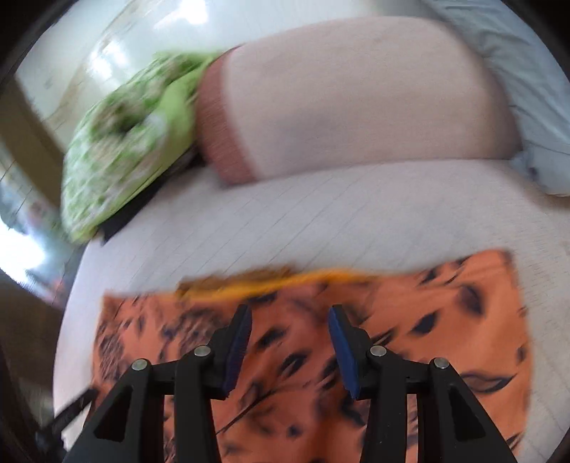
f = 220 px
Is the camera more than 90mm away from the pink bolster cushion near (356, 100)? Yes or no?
Yes

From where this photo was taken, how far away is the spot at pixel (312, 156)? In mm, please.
291mm

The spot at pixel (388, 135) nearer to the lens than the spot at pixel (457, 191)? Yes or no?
No

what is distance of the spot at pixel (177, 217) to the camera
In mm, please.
331mm

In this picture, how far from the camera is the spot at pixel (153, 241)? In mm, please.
314mm

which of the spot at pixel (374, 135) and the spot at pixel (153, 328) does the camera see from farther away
The spot at pixel (374, 135)

